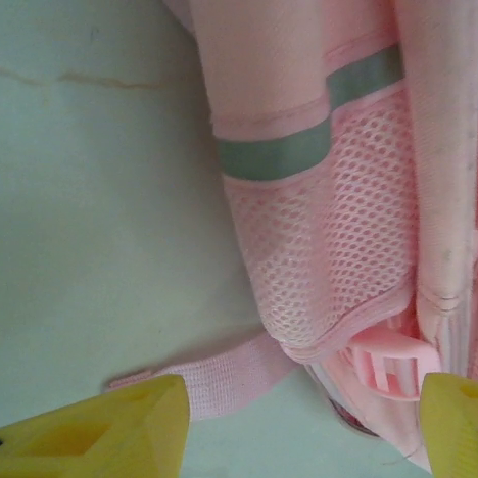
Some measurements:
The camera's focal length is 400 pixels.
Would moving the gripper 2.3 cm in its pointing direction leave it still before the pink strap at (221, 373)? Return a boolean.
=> True
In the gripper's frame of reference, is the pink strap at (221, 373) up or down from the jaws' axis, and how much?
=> Move the gripper 4.4 cm down.
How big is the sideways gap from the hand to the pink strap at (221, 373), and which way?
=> That's 3.3 cm to the left.
